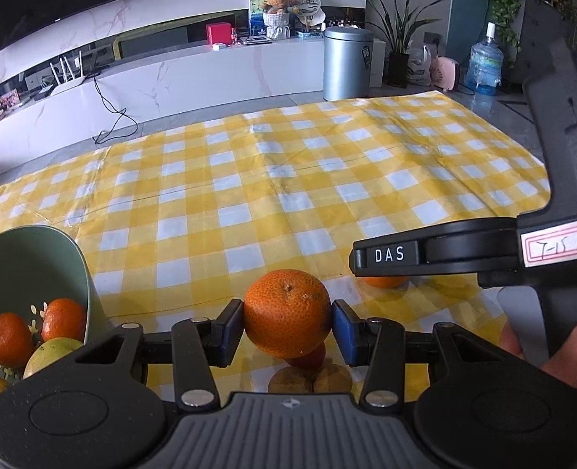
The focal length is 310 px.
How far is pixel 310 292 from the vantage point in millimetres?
138

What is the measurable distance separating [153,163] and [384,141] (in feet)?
1.002

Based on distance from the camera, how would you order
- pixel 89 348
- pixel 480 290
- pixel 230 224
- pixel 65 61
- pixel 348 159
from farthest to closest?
pixel 65 61 → pixel 348 159 → pixel 230 224 → pixel 480 290 → pixel 89 348

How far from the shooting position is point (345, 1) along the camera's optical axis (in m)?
1.532

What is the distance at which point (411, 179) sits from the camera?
0.333m

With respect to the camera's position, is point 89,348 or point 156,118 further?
point 156,118

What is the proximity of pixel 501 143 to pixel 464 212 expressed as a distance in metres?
0.256

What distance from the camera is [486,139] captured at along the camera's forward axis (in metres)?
0.424

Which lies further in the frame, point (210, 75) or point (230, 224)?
point (210, 75)

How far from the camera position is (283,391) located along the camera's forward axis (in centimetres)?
16.3

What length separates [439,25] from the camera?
5.828 feet

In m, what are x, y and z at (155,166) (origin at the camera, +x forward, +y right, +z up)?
(0.373, -0.171, 0.087)

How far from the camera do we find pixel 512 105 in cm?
179.0

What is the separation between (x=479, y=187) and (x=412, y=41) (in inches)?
77.96

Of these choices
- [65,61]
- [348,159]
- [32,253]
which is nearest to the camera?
[32,253]

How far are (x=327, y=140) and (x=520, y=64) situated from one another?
105.54 inches

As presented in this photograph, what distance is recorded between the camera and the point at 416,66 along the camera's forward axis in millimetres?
1730

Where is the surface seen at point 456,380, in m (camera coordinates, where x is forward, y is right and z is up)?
(0.061, 0.040, -0.035)

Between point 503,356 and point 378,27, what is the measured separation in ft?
7.056

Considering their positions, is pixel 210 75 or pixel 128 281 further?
pixel 210 75

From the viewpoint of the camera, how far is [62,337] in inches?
6.52

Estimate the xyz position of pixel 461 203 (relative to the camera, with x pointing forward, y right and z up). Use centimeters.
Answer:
(30.1, 18.6, 3.3)

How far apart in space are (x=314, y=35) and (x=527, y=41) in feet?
6.183
